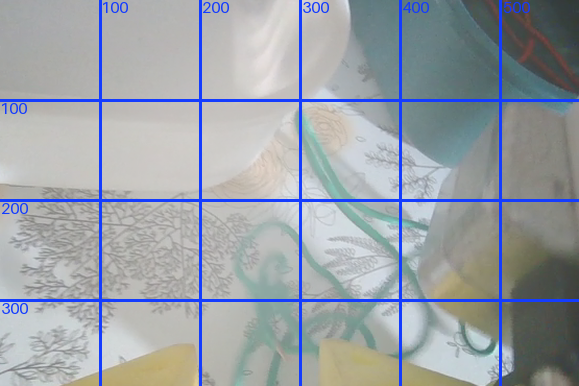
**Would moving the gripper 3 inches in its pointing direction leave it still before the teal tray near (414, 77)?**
yes

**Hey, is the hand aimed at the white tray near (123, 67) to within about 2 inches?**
no

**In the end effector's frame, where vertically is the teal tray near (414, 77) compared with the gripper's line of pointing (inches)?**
up: 2.0 inches

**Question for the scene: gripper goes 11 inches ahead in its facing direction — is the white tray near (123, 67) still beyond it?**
no

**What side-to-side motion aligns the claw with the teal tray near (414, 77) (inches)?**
right: 2.5 inches

